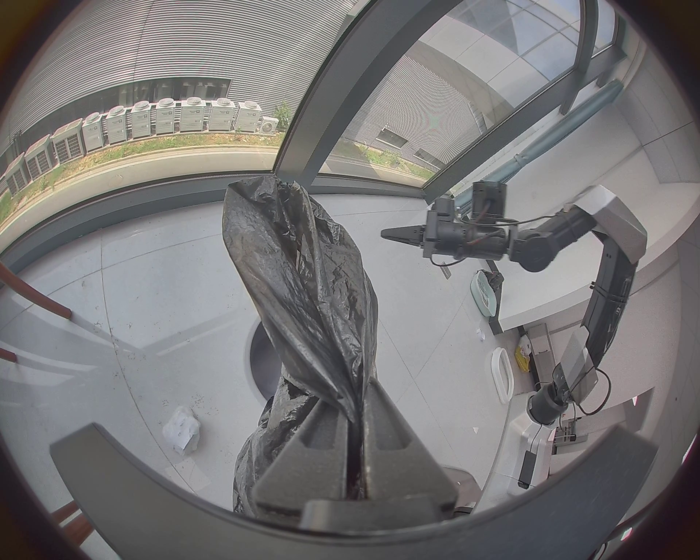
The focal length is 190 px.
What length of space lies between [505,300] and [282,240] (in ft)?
7.27

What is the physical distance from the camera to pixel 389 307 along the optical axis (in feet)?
2.62

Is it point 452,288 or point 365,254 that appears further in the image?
point 452,288

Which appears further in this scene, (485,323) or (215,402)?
(485,323)

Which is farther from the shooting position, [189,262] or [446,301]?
[446,301]

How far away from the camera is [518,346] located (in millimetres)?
1865

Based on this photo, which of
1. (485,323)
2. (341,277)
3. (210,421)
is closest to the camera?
(341,277)

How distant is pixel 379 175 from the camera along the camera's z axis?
111.8cm

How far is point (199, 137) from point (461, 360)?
1539 millimetres

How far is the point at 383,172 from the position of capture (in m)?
1.11

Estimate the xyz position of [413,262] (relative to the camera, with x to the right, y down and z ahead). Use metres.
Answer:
(0.366, -0.103, 1.056)

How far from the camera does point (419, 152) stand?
105.9cm

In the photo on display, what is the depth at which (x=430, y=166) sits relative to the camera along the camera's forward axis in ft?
4.32

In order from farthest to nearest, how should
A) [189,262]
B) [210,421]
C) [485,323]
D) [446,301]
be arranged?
[485,323]
[446,301]
[189,262]
[210,421]

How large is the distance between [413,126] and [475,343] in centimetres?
144.2

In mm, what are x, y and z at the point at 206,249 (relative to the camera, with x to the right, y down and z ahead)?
(-418, -90, 470)

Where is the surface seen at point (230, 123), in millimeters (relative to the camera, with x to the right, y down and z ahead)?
(-348, -461, 394)

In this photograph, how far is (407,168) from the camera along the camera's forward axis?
119.7 cm

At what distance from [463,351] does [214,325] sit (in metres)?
1.26

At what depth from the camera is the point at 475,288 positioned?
140.8 cm

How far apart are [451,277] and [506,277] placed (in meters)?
1.40

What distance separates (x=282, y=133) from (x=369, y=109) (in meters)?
0.38

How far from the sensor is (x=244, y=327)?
0.46 meters
